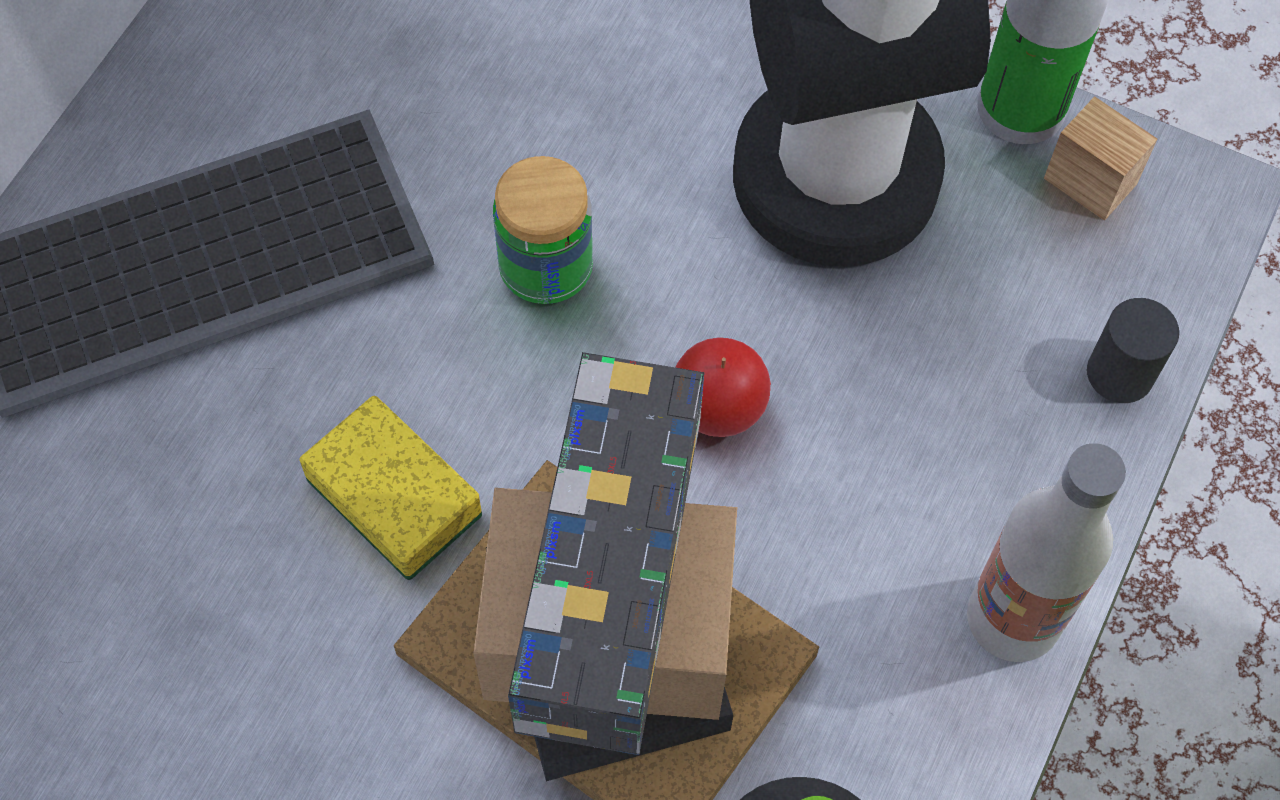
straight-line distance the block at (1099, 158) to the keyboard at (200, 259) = 0.6 m
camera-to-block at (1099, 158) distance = 1.3 m
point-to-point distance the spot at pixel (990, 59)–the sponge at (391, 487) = 0.5 m
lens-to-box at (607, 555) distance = 1.0 m
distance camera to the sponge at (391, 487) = 1.2 m
